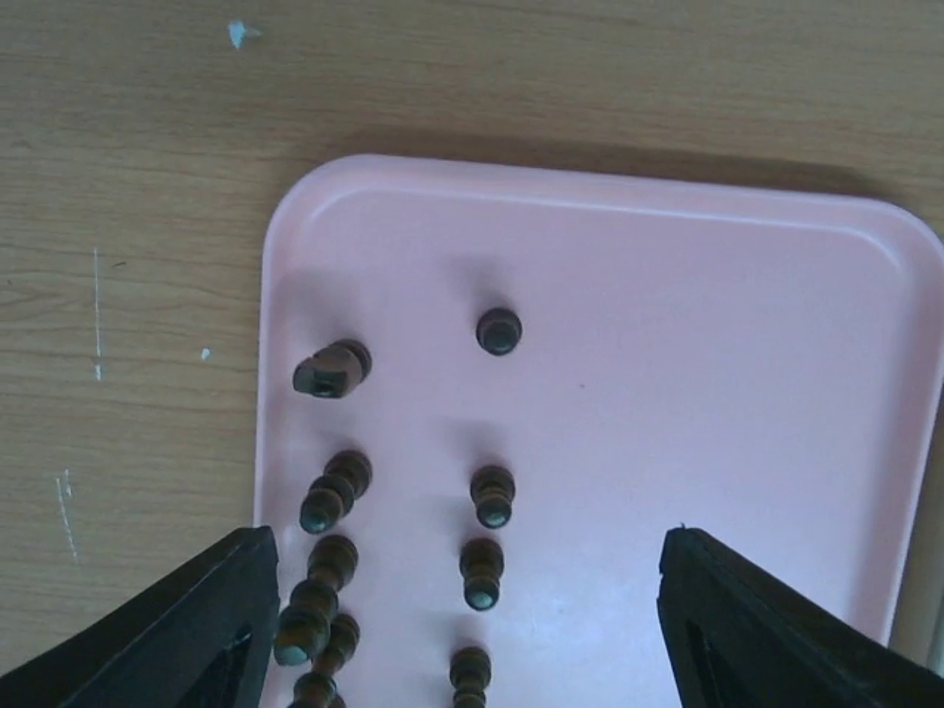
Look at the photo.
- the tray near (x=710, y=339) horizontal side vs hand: right
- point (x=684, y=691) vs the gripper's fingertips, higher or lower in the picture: lower
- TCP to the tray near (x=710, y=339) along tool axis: 11 cm
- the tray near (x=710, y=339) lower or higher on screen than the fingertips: higher
